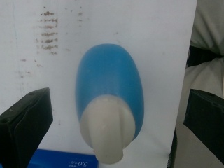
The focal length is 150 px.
Input: i wonder if the cream-white cap at (108, 105) is wider than 0.06 m
Return a boolean.
Output: False
